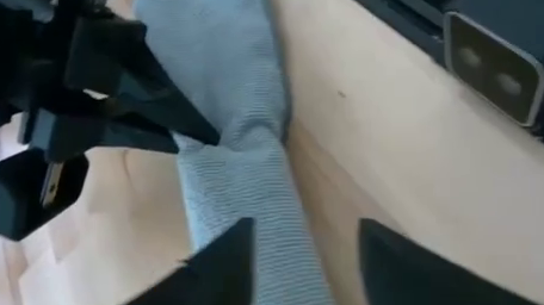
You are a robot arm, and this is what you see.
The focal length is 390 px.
**Question:** How distant is the point at 178,10 from the roll at 269,235? I need it in centimetres.
**Answer:** 19.1

**Question:** Give the depth of the point at 514,117 relative to the camera. I need it in centimetres.
**Answer:** 15.4

**Question:** Do you think the roll at 269,235 or the point at 353,30 is closer to the camera?
**Answer:** roll at 269,235

**Question:** What's the distance from my viewpoint to the point at 178,10? I need it in centimetres.
**Answer:** 28.6

